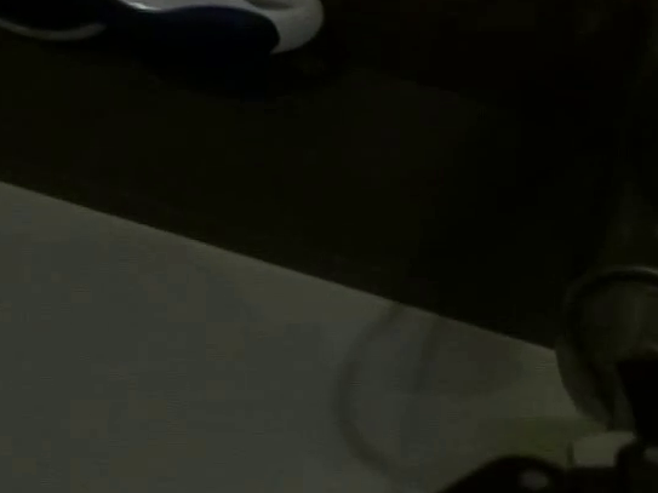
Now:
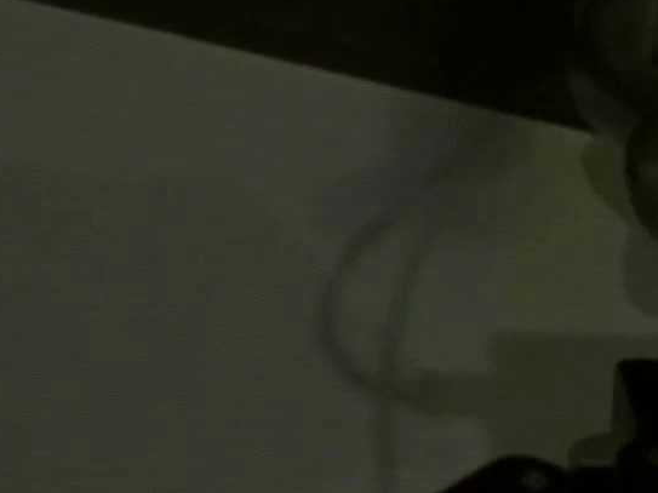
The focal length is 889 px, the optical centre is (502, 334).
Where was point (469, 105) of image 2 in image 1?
[462, 322]
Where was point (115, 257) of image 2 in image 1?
[110, 456]
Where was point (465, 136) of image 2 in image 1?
[457, 352]
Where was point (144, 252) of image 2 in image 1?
[139, 453]
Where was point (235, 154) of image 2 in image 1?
[236, 358]
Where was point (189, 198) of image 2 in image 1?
[187, 399]
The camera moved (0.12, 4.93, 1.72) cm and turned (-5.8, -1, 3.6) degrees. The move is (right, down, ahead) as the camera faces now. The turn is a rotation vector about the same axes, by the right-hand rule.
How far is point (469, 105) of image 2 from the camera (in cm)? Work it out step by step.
Match in image 1: (462, 322)
Lens distortion: small
With the camera's turn undone = (462, 322) rotated by (5.8, 1, -3.6) degrees = (474, 234)
Disparity in y = 234 - 105 = 129 px
Pixels from centre = 234 - 334 = -100 px
Depth = (focal length * move down - pixels from centre * move ahead) / disparity = (889 * 4.93 - (-100) * 1.72) / 129 = (4382.77 - (-172)) / 129 = 4554.77 / 129 = 35.3 cm
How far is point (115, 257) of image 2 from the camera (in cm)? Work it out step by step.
Match in image 1: (110, 456)
Lens distortion: small
With the camera's turn undone = (110, 456) rotated by (5.8, 1, -3.6) degrees = (138, 388)
Disparity in y = 388 - 257 = 131 px
Pixels from centre = 388 - 334 = 54 px
Depth = (focal length * move down - pixels from centre * move ahead) / disparity = (889 * 4.93 - 54 * 1.72) / 131 = (4382.77 - 92.88) / 131 = 4289.89 / 131 = 32.7 cm
